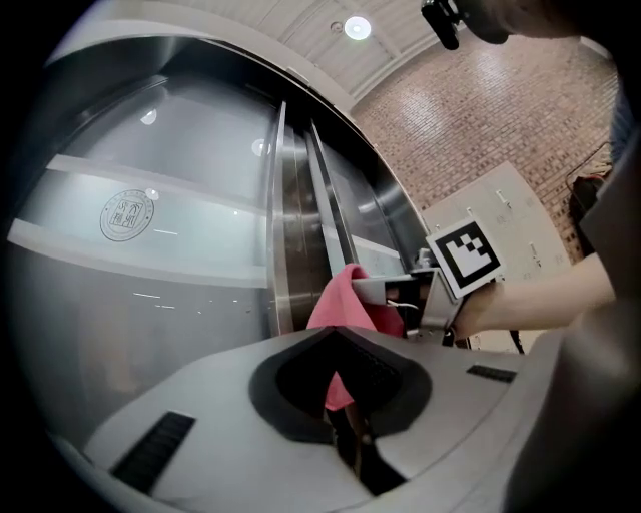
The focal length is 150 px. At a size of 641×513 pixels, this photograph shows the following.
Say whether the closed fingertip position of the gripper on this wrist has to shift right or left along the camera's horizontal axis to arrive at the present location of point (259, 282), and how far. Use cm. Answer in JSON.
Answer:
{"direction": "left", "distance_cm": 16.1}

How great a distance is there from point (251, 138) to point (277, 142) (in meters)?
0.207

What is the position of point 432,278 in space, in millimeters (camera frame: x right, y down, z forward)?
(96, 22, 122)

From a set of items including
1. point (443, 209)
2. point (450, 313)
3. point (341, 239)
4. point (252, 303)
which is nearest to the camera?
point (450, 313)

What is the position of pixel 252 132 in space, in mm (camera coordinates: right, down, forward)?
(-349, -568, 549)

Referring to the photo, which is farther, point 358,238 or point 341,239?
point 358,238

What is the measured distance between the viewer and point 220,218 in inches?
12.51

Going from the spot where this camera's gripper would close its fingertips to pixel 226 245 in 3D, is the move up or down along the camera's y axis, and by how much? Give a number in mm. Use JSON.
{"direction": "up", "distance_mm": 72}

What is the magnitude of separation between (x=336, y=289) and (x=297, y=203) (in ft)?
1.363

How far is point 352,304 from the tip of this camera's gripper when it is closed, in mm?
53

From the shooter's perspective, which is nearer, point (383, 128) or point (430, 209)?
point (430, 209)

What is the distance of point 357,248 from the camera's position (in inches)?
27.70

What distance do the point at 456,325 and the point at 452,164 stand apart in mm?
2043

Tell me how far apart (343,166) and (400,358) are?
1298mm

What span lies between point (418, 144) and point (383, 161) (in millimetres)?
928

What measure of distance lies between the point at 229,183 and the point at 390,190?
1.219 meters

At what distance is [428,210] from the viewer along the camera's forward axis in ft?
3.687

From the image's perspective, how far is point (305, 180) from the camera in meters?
0.618

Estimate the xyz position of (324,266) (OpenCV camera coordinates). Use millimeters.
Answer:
(-12, 37, 470)

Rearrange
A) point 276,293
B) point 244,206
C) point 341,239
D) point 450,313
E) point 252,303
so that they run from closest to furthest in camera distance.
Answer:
point 450,313
point 276,293
point 252,303
point 244,206
point 341,239

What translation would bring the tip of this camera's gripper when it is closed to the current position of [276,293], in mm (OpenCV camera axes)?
(-93, 12, 131)

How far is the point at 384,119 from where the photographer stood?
1.963 metres

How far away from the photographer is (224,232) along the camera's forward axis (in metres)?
0.312

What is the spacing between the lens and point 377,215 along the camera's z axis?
3.574 feet

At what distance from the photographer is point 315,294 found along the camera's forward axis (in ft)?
1.311

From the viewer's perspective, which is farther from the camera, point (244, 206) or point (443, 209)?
point (443, 209)

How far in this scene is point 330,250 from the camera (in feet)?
1.691
